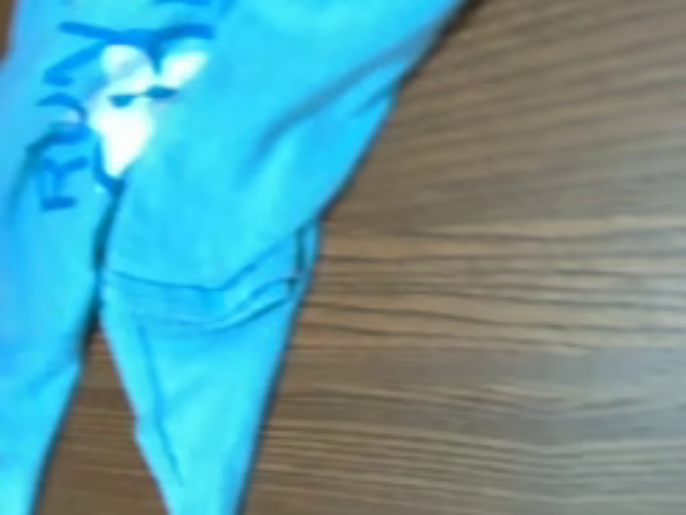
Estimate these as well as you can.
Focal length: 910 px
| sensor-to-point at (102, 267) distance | 458 mm. |
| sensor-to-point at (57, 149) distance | 460 mm. |
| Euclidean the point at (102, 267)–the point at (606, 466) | 260 mm. |
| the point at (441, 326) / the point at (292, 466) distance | 97 mm. |
